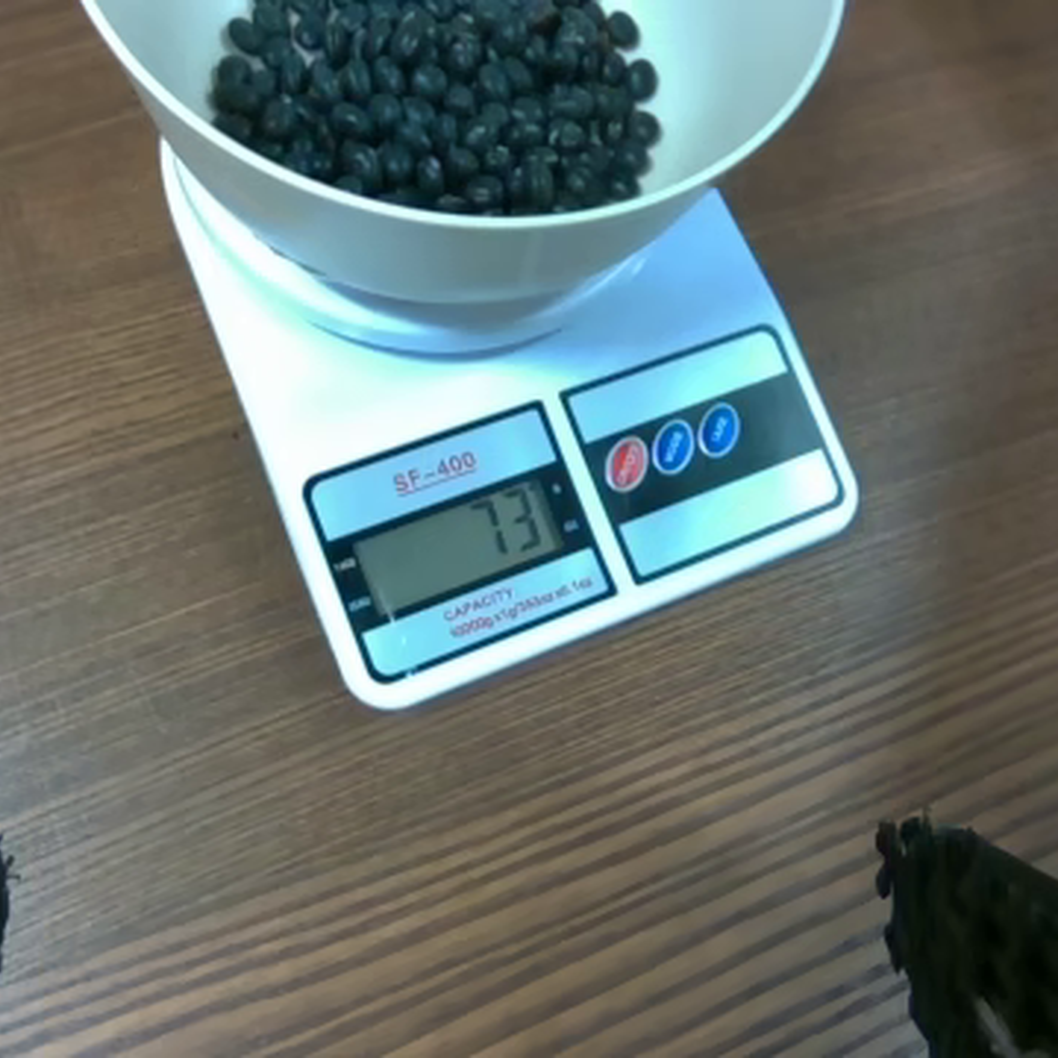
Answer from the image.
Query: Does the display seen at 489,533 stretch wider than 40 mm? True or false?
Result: false
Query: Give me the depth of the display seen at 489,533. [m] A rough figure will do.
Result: 0.25 m
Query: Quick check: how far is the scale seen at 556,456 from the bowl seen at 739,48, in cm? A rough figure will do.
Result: 11 cm
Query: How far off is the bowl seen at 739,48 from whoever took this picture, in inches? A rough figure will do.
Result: 9 in
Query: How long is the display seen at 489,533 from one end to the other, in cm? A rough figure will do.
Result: 5 cm
